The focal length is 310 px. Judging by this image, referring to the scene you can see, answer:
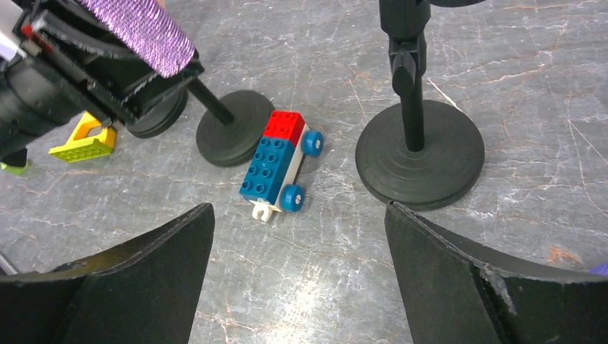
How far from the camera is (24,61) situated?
248 millimetres

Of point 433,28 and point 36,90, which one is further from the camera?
point 433,28

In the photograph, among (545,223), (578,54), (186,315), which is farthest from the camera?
(578,54)

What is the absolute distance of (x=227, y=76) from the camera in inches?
17.87

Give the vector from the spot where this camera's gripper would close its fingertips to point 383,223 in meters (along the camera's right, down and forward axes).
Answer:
(0.075, 0.029, 0.133)

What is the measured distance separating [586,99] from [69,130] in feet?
2.336

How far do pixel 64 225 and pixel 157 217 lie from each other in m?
0.169

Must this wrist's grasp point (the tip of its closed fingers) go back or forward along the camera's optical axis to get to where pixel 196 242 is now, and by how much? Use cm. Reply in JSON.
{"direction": "back", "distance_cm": 2.7}

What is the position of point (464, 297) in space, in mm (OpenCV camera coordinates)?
(41, 31, 77)

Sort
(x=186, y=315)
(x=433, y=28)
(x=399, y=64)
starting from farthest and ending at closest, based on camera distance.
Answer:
1. (x=433, y=28)
2. (x=399, y=64)
3. (x=186, y=315)

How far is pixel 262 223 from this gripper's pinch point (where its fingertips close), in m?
0.185

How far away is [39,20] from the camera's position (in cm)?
21.6

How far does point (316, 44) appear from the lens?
0.417 metres

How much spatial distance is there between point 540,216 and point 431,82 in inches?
6.53

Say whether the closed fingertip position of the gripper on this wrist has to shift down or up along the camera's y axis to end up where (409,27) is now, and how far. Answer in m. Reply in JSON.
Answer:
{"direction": "up", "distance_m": 0.095}

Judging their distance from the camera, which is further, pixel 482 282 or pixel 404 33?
pixel 404 33

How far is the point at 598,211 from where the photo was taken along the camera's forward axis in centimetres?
23.1

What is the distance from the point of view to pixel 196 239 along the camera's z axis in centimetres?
12.3

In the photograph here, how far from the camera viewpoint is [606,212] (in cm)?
22.9

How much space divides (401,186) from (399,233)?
0.155 meters

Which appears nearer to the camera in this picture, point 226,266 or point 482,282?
point 482,282

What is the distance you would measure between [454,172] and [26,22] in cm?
35.0

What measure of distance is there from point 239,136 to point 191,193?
3.60 inches

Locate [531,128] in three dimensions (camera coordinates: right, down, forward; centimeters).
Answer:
(20.4, -3.9, 27.3)

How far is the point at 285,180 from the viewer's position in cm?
30.9

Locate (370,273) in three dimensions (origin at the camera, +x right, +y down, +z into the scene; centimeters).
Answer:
(5.9, 8.7, 26.8)

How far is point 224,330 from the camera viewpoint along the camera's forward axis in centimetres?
29.0
